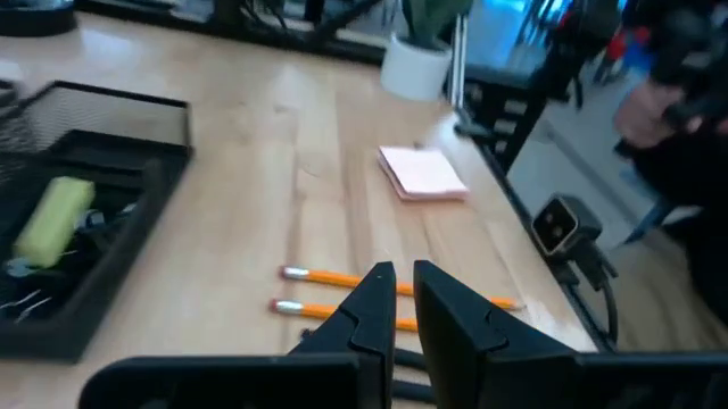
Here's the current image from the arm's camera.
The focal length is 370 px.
If air were blown at the yellow-green eraser from the outside inward toward the photo's middle, which way would the yellow-green eraser be pushed, left or right?
Answer:
right
Suppose two copies of the yellow-green eraser slid sideways at the same speed in opposite directions. Which way, left or right, is the one that exits the photo first going?
Answer:
left
To put the organizer seen at (102, 135) at the image centre by sliding the object itself, should it move right or left?
Answer:
right
